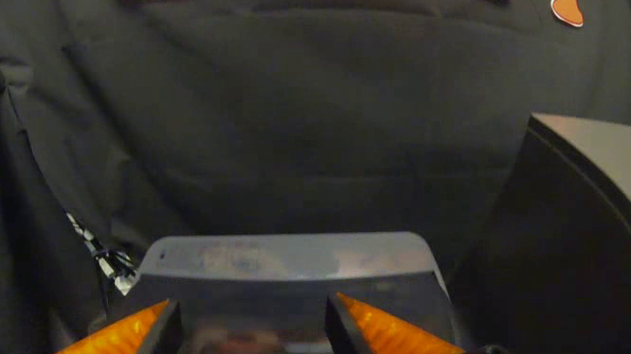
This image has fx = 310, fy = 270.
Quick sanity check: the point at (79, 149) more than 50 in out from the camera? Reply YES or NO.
NO.
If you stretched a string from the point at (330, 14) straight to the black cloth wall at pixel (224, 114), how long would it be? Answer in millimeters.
307 mm.
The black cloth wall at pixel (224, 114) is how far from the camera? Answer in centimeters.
59.4 cm.
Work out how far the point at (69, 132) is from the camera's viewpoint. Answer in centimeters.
55.4 cm.
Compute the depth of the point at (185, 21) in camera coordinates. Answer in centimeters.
47.4 cm.
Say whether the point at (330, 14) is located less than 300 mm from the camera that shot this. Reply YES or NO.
NO.
